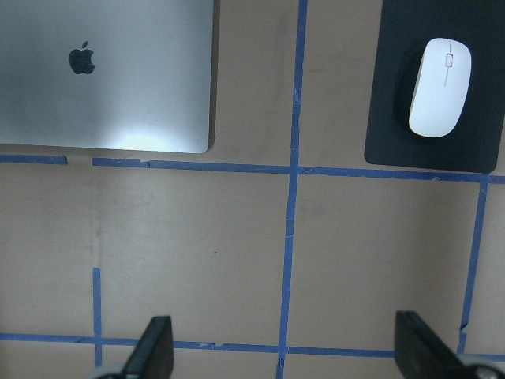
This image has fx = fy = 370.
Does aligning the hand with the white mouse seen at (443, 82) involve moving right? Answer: yes
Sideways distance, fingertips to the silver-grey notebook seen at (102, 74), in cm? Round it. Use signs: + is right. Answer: -19
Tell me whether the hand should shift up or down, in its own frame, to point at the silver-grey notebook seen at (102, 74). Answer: up
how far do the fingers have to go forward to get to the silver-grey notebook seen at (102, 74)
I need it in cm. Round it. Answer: 29
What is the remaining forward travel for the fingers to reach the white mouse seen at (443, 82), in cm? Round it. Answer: 27
